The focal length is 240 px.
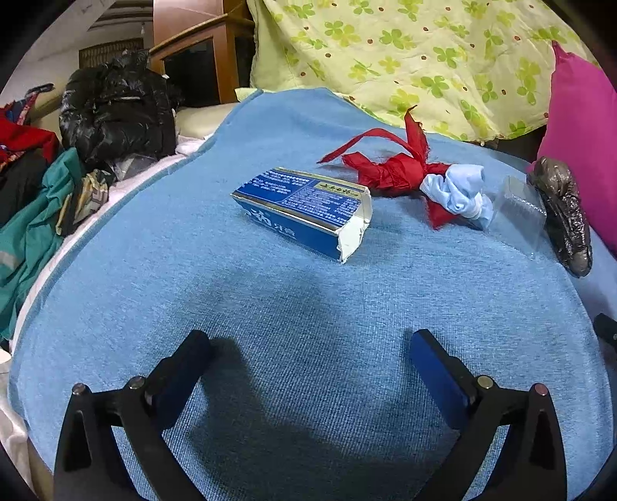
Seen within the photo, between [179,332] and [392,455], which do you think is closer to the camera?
[392,455]

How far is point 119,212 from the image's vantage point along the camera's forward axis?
0.251m

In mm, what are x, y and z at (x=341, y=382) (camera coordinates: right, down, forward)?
(16, 55, 97)

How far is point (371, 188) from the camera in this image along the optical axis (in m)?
0.214

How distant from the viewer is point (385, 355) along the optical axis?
105mm

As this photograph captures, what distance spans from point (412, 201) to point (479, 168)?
9.1 centimetres

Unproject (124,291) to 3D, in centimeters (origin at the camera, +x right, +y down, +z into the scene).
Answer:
(-14.4, 2.2, 14.4)

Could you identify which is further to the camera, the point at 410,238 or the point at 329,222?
the point at 410,238

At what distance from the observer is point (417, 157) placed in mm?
195

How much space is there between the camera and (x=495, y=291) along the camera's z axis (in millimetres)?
123

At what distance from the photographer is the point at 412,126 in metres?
0.211

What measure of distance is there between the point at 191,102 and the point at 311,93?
2.045 ft

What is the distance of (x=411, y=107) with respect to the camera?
565mm

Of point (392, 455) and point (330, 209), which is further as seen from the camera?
point (330, 209)

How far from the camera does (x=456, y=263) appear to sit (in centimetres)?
14.6

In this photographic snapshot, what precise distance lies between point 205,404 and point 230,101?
3.205ft

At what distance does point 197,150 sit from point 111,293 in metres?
0.377

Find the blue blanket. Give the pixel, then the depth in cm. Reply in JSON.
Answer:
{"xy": [293, 316], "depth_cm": 12.5}
